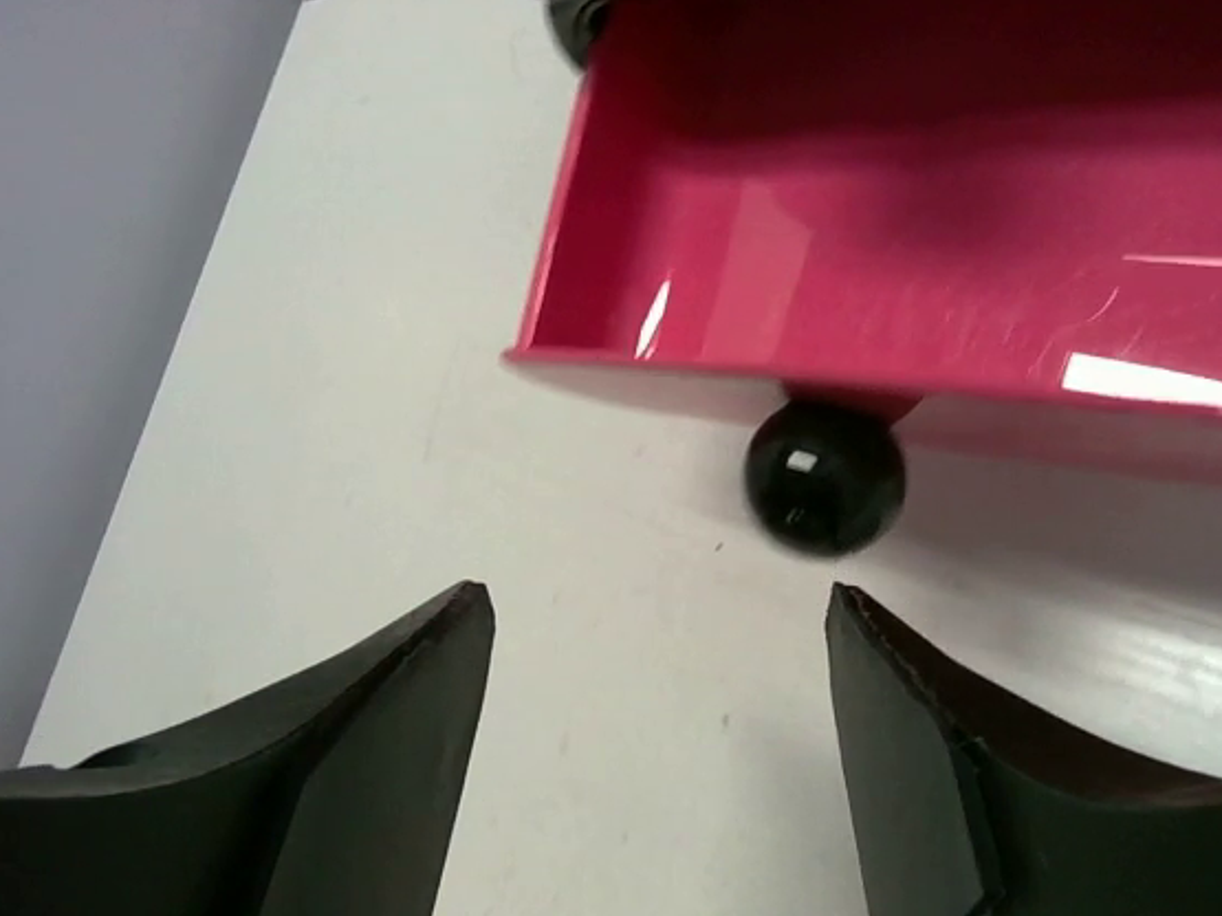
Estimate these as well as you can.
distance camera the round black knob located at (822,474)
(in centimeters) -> approximately 15.1 centimeters
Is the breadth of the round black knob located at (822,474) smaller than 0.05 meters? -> yes
